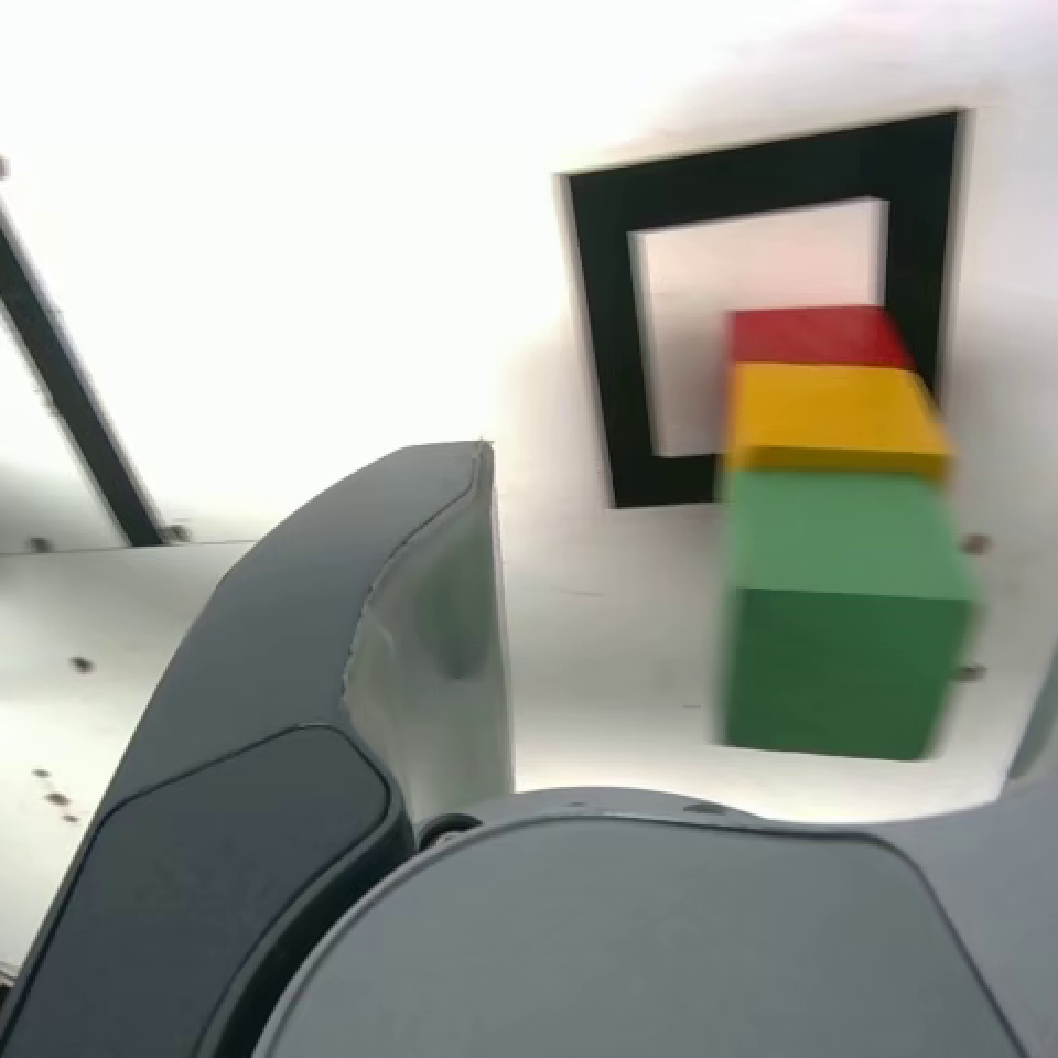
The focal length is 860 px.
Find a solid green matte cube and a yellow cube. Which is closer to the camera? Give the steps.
Solid green matte cube: pixel (849, 585), depth ≈ 14.3 cm
Yellow cube: pixel (801, 417), depth ≈ 18.3 cm
Compare the depths: 14.3 < 18.3
Answer: solid green matte cube
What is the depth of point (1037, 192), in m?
0.21
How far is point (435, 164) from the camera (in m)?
0.23
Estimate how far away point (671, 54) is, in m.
0.21
